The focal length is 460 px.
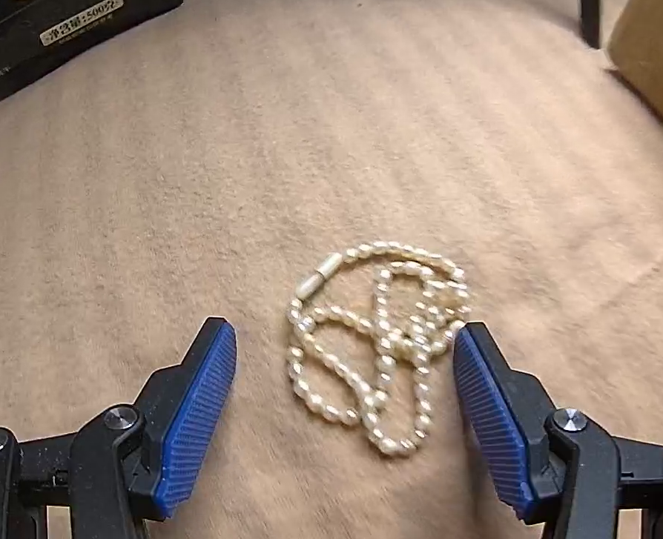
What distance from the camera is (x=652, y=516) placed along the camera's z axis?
0.063 metres

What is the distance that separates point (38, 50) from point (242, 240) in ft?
0.510

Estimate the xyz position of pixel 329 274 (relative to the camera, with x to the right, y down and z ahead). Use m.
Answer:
(-0.001, 0.002, 0.136)

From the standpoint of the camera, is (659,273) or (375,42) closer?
(659,273)

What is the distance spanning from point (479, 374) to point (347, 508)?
49 mm

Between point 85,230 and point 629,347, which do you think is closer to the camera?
point 629,347

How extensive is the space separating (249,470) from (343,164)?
102 mm

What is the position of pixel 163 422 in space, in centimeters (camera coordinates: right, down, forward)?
(-3.2, 3.0, 8.0)

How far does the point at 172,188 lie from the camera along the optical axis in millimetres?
151

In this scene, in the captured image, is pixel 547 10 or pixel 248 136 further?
pixel 547 10

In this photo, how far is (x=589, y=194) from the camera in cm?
14.5

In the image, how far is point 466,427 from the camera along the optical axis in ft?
0.378

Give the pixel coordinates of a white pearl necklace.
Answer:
(377, 339)

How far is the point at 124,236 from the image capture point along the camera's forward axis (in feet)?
0.472

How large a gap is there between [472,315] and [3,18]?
236mm

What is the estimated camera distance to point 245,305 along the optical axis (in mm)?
133

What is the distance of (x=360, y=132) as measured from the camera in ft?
0.524

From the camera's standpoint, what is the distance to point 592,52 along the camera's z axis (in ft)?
0.597
